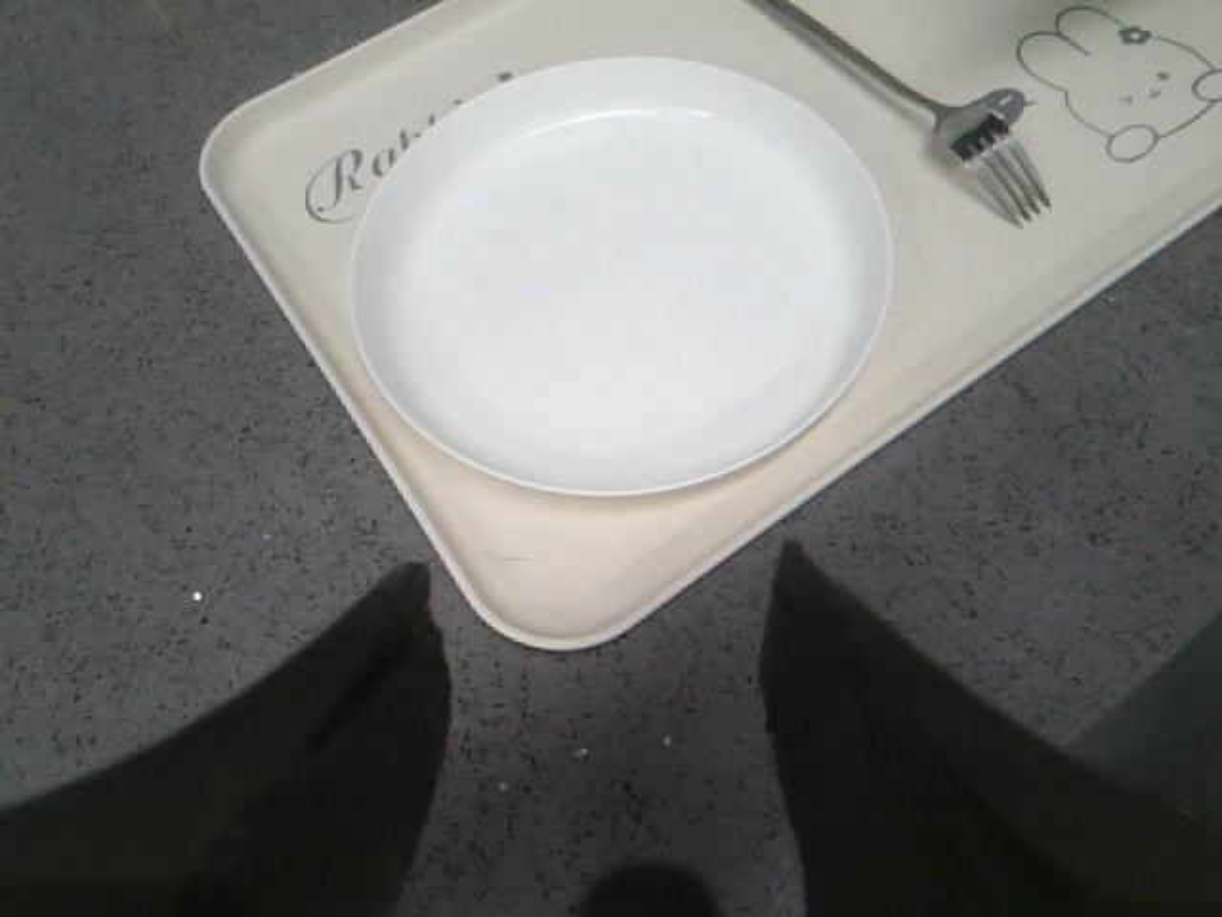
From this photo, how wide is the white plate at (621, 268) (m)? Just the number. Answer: 0.184
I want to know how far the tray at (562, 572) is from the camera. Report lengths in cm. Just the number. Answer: 28.7
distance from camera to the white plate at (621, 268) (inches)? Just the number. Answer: 13.4
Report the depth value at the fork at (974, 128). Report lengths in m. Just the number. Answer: 0.341
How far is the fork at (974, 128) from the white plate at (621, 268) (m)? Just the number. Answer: 0.137
